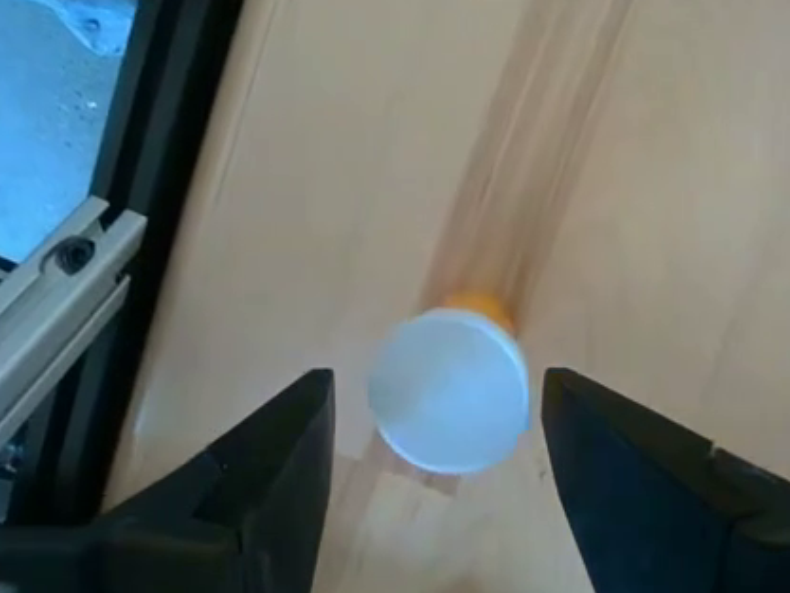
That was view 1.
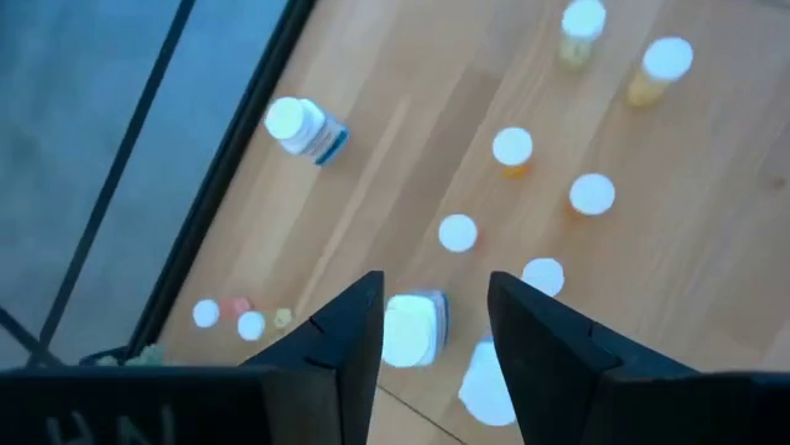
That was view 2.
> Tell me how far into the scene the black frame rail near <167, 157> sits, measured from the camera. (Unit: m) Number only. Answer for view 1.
0.166
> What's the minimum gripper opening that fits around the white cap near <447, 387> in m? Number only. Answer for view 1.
0.027
